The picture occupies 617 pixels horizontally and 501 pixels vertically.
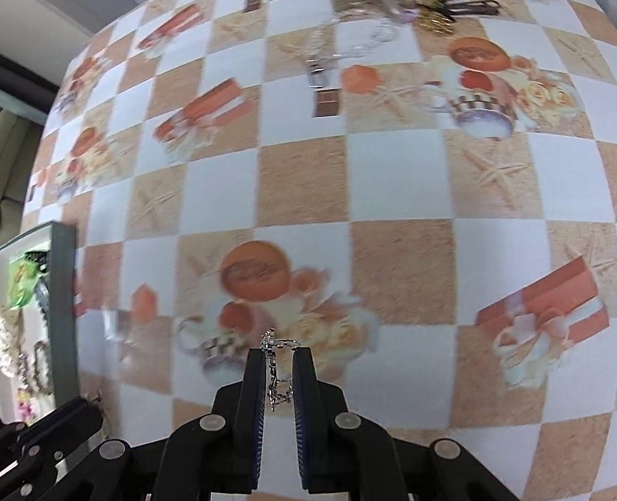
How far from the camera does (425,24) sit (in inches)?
8.75

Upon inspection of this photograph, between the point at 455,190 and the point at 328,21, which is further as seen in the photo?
the point at 328,21

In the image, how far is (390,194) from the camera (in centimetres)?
20.7

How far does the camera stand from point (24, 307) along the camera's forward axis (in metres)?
0.305

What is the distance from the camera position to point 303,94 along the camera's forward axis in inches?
9.46

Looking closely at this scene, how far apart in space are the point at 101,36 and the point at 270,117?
1.396 feet

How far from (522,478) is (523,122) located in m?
0.245

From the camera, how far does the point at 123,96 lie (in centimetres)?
31.6

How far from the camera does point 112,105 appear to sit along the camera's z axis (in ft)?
1.050

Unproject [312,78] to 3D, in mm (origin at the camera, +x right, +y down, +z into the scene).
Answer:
(6, -141, 241)

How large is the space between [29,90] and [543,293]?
127.7 centimetres

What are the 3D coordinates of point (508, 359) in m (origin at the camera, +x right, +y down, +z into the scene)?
(0.125, 0.063, 0.166)

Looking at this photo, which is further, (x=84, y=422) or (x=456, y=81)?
(x=456, y=81)

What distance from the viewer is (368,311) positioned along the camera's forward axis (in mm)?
197

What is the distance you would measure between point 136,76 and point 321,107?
0.253 meters

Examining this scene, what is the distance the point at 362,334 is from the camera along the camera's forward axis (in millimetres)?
195

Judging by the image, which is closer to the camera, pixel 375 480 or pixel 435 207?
pixel 375 480
